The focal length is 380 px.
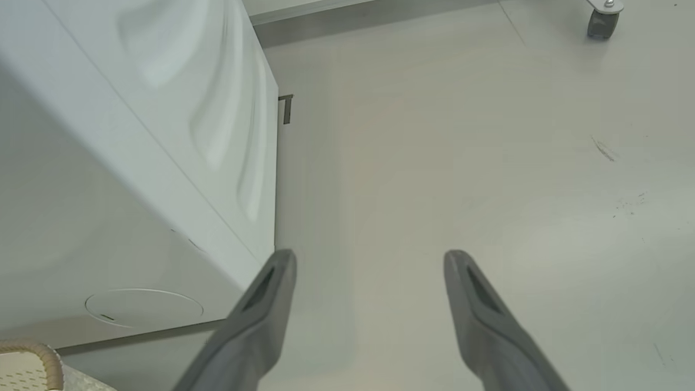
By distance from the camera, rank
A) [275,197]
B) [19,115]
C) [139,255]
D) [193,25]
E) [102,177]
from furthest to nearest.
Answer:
[275,197] → [193,25] → [139,255] → [102,177] → [19,115]

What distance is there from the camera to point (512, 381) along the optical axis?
0.217 ft

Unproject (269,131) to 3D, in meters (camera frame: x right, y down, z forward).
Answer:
(-0.117, -0.096, 0.582)

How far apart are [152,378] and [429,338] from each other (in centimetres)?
31.8

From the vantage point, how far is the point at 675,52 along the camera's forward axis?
59.1 cm

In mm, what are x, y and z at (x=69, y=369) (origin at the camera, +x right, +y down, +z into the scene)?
(-244, 152, 316)

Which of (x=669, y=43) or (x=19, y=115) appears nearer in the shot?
(x=19, y=115)

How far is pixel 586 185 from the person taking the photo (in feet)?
1.551

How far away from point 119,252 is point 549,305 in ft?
1.346

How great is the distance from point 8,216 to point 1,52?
0.418 feet

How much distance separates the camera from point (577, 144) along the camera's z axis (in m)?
0.517

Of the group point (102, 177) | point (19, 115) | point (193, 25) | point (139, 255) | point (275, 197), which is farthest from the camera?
point (275, 197)

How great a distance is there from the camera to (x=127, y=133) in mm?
253

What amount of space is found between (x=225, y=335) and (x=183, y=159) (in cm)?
27.0

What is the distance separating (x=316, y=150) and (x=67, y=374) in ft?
1.388

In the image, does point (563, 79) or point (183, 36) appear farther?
point (563, 79)

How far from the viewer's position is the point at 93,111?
0.227 meters

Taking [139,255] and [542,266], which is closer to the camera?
[139,255]

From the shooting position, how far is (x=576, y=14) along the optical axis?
0.702 metres

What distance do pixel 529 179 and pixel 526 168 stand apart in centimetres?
2.0

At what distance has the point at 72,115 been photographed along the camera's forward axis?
0.690ft

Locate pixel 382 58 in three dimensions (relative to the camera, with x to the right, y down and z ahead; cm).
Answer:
(6.5, -25.8, 73.1)

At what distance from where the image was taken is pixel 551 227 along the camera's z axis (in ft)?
1.463
